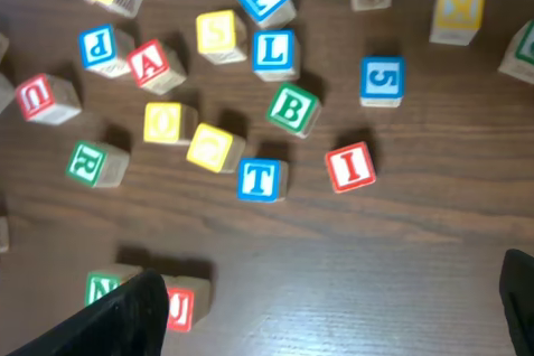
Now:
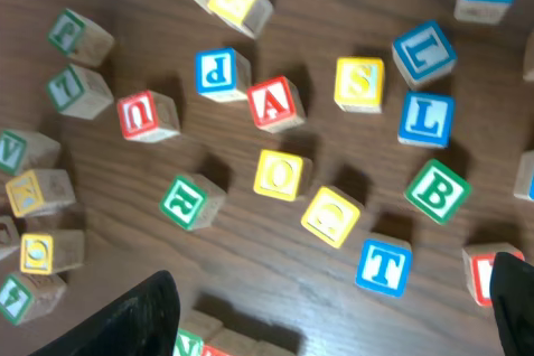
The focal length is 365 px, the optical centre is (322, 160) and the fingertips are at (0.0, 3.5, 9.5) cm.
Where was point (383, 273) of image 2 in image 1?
[258, 184]
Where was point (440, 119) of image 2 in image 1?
[283, 49]
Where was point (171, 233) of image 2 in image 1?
[87, 201]
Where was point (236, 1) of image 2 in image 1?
out of view
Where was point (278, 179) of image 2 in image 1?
[162, 126]
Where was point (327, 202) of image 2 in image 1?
[205, 135]
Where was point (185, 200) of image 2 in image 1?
[87, 161]
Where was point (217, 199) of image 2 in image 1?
[119, 159]
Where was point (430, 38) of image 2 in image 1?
out of view
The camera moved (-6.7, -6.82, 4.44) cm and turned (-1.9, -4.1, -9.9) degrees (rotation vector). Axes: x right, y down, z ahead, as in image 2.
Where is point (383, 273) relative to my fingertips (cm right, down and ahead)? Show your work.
Match in image 1: (258, 184)
Lens distortion: small
Without the rotation = (258, 184) rotated by (1.9, 4.1, 9.9) degrees = (282, 163)
Disparity in y = 163 − 273 = -110 px
Pixels from centre = 163 − 160 = 3 px
Depth = (focal length × move down − pixels from centre × move ahead) ÷ disparity = (365 × (-6.82) − 3 × 4.44) ÷ (-110) = (-2489.3 − 13.32) ÷ (-110) = -2502.62 ÷ (-110) = 22.8 cm
Right of the camera = (x − centre x) × depth ÷ focal length = (383 − 322) × 22.8 ÷ 365 = 3.8 cm
Down from the camera = (y − centre y) × depth ÷ focal length = (273 − 160) × 22.8 ÷ 365 = 7.1 cm
Offset = (right, down, depth) − fingertips = (3.8, 7.1, 22.8) − (0.0, 3.5, 9.5) = (3.8, 3.6, 13.3) cm
Between the fingers? no
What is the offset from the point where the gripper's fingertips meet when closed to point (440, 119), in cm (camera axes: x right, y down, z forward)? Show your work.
Match in image 1: (283, 49)
Lens distortion: small
Without the rotation = (283, 49) rotated by (1.9, 4.1, 9.9) degrees = (330, 33)
Disparity in x = 330 − 440 = -110 px
Pixels from centre = 330 − 322 = 8 px
Depth = (focal length × move right − pixels from centre × move ahead) ÷ disparity = (365 × (-6.7) − 8 × 4.44) ÷ (-110) = (-2445.5 − 35.52) ÷ (-110) = -2481.02 ÷ (-110) = 22.6 cm
Right of the camera = (x − centre x) × depth ÷ focal length = (440 − 322) × 22.6 ÷ 365 = 7.3 cm
Down from the camera = (y − centre y) × depth ÷ focal length = (119 − 160) × 22.6 ÷ 365 = -2.5 cm
Offset = (right, down, depth) − fingertips = (7.3, -2.5, 22.6) − (0.0, 3.5, 9.5) = (7.3, -6.0, 13.1) cm
Between the fingers? no
